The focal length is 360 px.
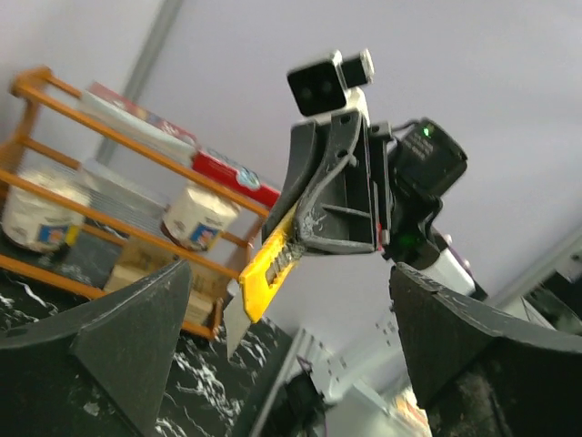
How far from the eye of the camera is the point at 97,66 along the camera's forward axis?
0.778 m

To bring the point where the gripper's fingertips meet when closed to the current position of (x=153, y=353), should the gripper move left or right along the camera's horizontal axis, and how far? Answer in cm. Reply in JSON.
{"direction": "left", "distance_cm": 4.1}

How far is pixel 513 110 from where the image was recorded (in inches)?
29.25

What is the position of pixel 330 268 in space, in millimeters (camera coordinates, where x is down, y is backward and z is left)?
(121, -930, -100)

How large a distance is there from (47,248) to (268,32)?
0.645 metres

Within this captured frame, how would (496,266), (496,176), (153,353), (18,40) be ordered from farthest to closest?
(496,266) > (496,176) > (18,40) > (153,353)

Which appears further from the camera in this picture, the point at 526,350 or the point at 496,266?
the point at 496,266

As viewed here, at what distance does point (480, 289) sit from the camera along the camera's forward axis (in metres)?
0.531

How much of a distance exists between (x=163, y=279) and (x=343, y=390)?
1.897 ft

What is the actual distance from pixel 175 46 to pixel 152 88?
4.68 inches

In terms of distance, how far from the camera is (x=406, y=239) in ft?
1.149

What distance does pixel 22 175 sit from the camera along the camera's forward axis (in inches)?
24.16

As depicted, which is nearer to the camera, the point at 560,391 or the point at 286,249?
the point at 560,391

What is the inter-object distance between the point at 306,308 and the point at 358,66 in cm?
79.1

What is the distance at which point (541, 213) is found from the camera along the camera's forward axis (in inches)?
30.96

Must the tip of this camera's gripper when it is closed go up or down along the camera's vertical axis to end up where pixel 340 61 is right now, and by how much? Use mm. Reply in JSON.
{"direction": "up", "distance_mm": 143}

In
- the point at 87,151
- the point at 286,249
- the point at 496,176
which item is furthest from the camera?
the point at 87,151

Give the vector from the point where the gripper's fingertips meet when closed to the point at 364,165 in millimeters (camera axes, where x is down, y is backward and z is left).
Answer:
(-58, -96, -52)

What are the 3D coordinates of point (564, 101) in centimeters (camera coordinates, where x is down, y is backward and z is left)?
(-24.7, -71.9, -55.8)

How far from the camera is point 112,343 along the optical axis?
0.085m

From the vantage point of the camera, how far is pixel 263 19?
798mm

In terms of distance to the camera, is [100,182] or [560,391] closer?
[560,391]

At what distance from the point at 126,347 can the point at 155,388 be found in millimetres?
28

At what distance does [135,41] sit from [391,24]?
0.584 m

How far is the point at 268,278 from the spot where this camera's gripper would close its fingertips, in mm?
19

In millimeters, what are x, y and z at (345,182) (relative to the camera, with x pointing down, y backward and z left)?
(-27, -244, -36)

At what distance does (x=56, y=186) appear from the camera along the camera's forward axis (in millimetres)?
620
